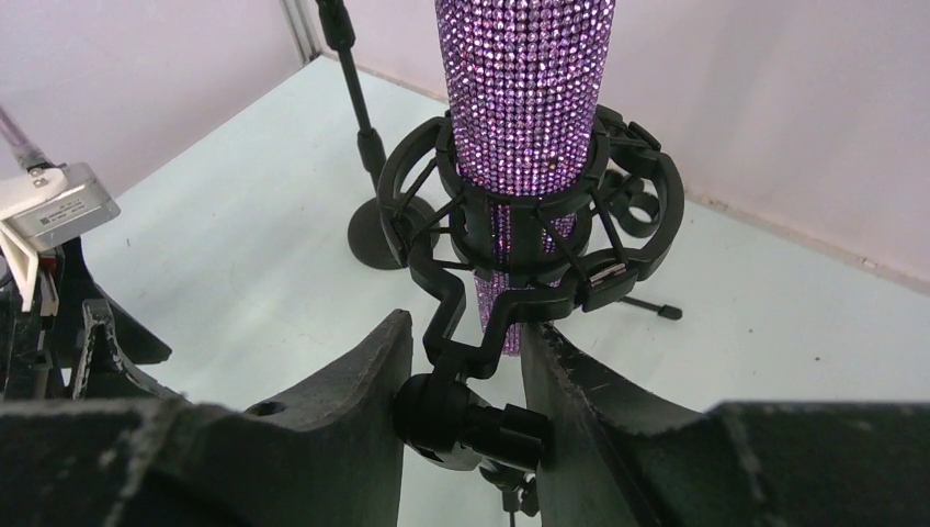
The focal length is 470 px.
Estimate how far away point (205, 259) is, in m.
0.560
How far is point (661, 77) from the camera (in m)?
0.520
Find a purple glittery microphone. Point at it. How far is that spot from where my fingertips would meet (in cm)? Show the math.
Where the fingertips would meet: pixel (467, 320), depth: about 14.9 cm
Purple glittery microphone: pixel (524, 46), depth: about 10.2 cm
Forward = object depth - fingertip depth = 10.2 - 14.9 = -4.7 cm
Right of the fingertips: about 1.3 cm
Down from the fingertips: about -6.4 cm
Straight-line distance = sqrt(forward^2 + right^2 + down^2) = sqrt((-4.7)^2 + 1.3^2 + (-6.4)^2) = 8.0 cm
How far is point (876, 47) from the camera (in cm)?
39.5
